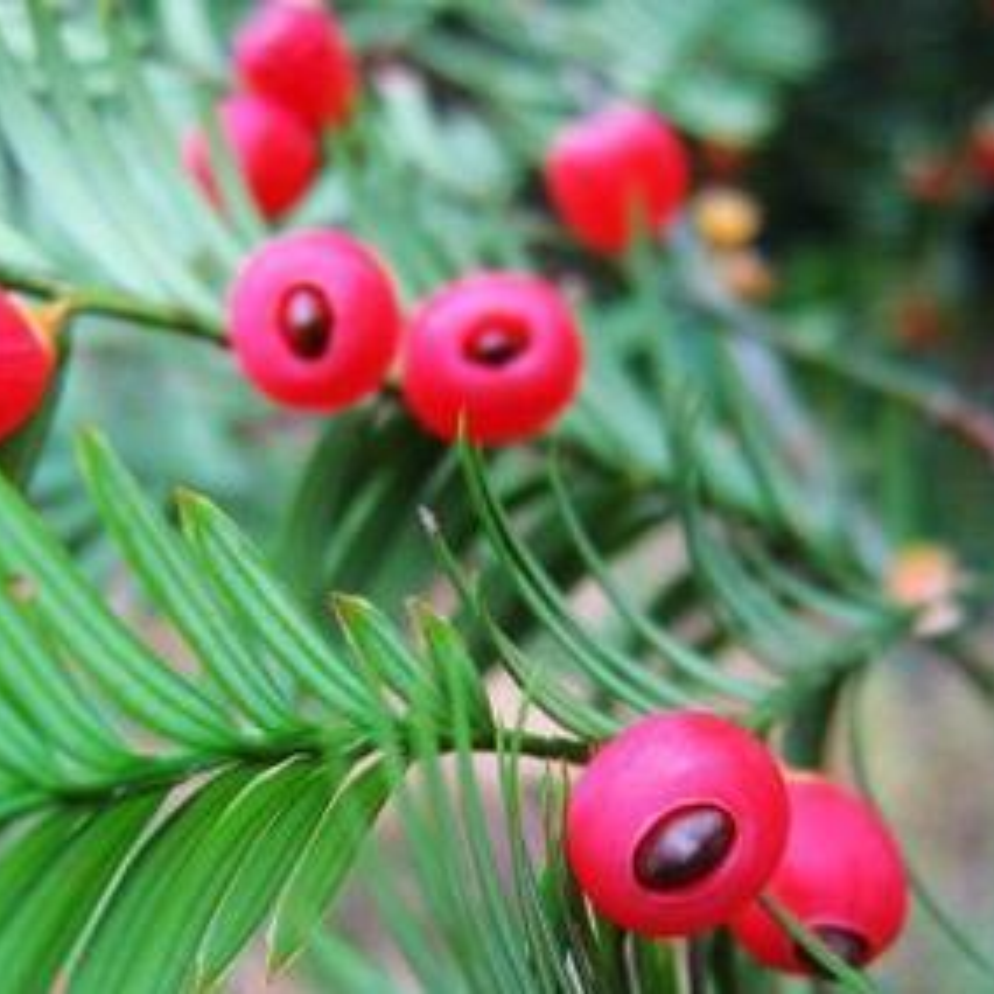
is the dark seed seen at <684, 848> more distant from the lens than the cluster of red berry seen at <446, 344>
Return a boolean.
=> False
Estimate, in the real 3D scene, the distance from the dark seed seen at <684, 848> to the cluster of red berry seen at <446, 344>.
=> 4.1 cm.
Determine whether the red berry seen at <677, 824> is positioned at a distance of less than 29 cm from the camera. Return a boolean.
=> True
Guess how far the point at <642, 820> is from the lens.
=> 13.1 cm.
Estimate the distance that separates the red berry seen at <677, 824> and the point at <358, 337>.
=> 3.9 cm.
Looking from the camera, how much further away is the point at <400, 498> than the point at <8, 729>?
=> 5.1 cm.
